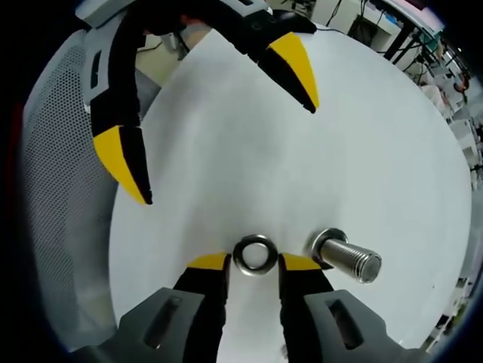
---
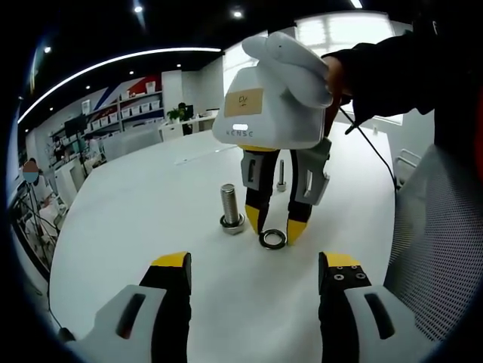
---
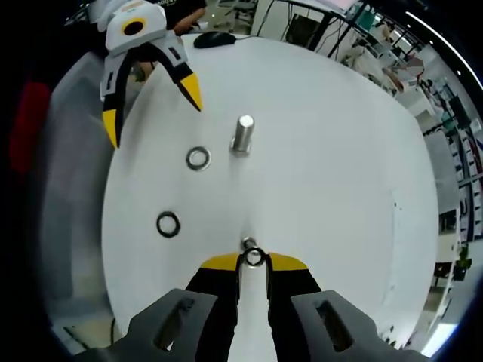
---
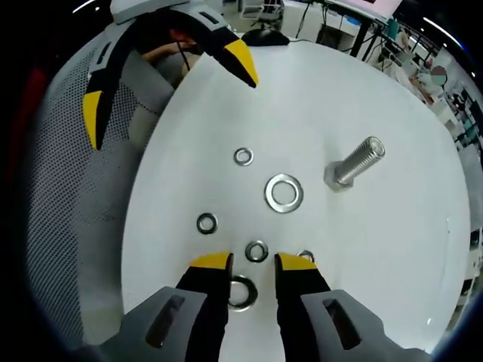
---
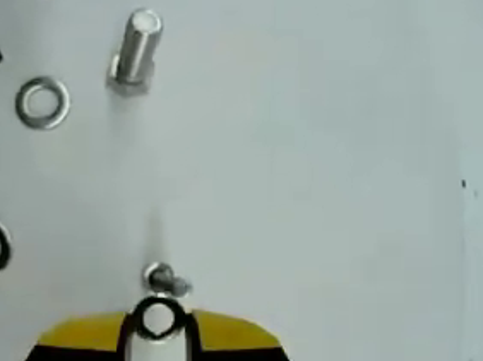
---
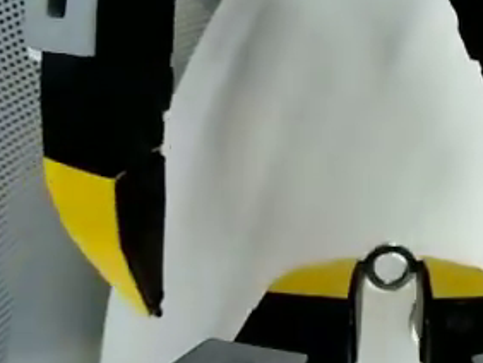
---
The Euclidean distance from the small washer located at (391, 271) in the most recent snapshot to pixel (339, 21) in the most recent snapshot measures 11.5 cm.
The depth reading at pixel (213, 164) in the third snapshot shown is 21.7 cm.
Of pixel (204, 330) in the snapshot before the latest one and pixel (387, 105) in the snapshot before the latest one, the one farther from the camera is pixel (387, 105) in the snapshot before the latest one.
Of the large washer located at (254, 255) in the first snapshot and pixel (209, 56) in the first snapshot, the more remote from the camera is pixel (209, 56) in the first snapshot.
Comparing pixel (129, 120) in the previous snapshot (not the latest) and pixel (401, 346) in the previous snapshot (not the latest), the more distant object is pixel (401, 346) in the previous snapshot (not the latest).
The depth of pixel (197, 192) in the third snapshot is 20.5 cm.
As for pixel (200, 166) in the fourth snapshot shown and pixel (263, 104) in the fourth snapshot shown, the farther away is pixel (263, 104) in the fourth snapshot shown.
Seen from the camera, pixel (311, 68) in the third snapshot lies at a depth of 31.6 cm.
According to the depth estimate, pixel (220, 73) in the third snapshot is 26.4 cm from the camera.
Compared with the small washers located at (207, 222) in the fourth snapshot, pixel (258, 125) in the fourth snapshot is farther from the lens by 3.4 cm.
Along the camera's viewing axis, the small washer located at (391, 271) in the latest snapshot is 12.9 cm out.
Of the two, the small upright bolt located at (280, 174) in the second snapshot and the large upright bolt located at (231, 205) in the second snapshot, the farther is the small upright bolt.
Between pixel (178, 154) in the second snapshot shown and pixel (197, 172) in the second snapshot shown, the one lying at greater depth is pixel (178, 154) in the second snapshot shown.
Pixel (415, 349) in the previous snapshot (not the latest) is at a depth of 30.4 cm.
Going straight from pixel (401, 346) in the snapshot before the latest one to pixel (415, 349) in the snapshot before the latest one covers 2.6 cm.
